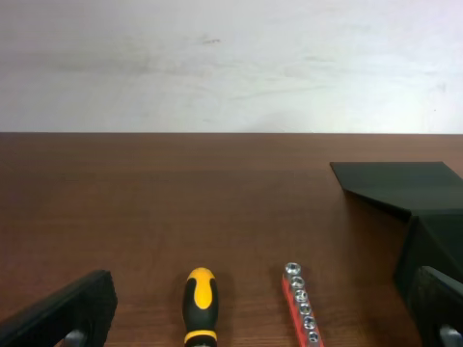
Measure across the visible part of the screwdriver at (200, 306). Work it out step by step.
Real span ≈ 2.8 cm
Opposite edges: (182, 306), (217, 306)
Apparent span = 217 - 182 = 35 px
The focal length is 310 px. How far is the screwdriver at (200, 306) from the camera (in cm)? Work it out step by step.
Distance = focal length × real span / apparent span = 310 × 2.8 / 35 = 24.8 cm
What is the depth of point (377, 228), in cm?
38.7
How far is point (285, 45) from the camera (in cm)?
54.5
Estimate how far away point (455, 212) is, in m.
0.282
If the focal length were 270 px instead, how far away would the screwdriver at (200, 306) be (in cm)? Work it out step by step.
Distance = focal length × real span / apparent span = 270 × 2.8 / 35 = 21.6 cm
